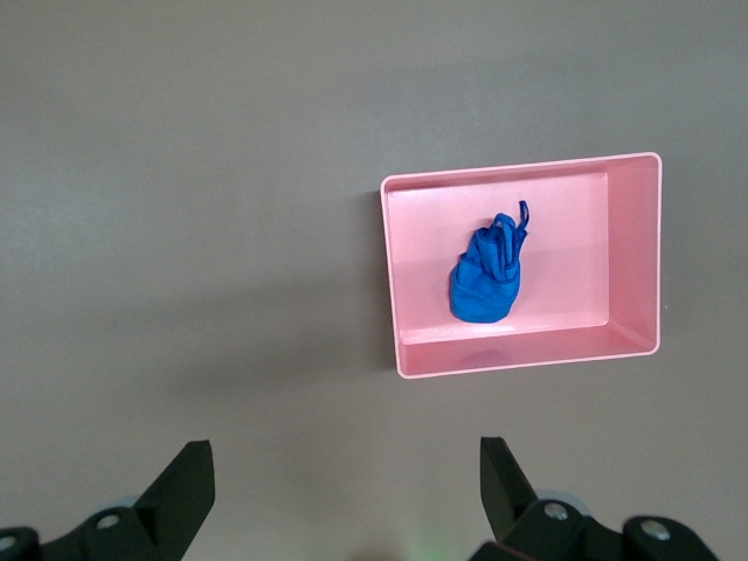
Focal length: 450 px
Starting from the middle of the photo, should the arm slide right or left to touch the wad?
right
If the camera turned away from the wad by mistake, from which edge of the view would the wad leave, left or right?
right
